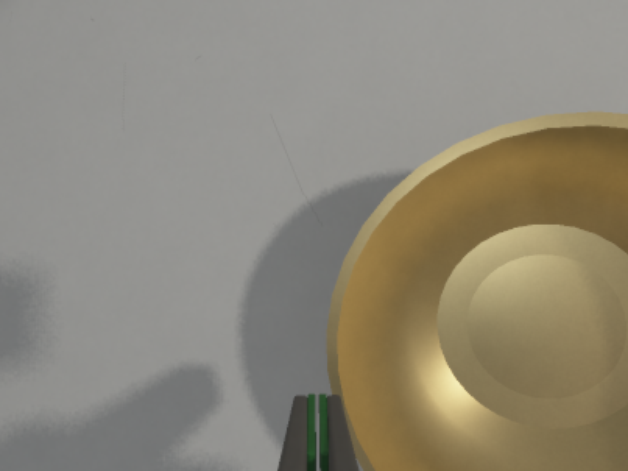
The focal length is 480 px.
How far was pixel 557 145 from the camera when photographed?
0.388 ft

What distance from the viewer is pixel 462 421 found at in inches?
5.83

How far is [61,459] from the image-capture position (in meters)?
0.211

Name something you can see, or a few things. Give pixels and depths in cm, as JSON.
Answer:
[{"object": "bowl", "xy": [586, 329], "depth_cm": 14.0}]

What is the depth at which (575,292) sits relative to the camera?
140mm

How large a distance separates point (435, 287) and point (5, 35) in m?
0.201

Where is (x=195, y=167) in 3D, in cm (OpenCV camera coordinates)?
(-4.4, -2.5, 18.1)

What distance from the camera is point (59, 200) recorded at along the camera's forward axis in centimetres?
20.1

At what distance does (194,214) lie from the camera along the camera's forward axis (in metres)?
0.182

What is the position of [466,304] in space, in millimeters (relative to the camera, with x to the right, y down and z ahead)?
(48, 22, 150)

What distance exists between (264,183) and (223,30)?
0.056 metres

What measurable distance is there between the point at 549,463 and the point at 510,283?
0.054m

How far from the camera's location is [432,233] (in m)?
0.142

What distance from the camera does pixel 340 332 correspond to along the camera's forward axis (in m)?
0.128
